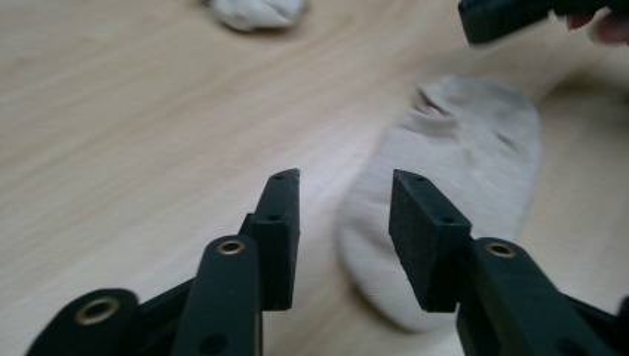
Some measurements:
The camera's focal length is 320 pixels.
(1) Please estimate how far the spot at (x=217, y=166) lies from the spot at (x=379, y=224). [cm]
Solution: approximately 9.1cm
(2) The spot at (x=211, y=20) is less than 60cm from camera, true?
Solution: yes
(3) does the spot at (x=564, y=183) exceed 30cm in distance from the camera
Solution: no
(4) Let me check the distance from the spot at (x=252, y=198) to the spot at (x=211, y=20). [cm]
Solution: approximately 17.4cm
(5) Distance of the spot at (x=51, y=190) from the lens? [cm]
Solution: approximately 16.2cm
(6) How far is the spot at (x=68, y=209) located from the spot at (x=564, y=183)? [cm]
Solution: approximately 26.8cm
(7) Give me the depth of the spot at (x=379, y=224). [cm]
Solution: approximately 15.6cm
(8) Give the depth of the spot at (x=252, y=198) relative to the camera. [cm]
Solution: approximately 16.6cm
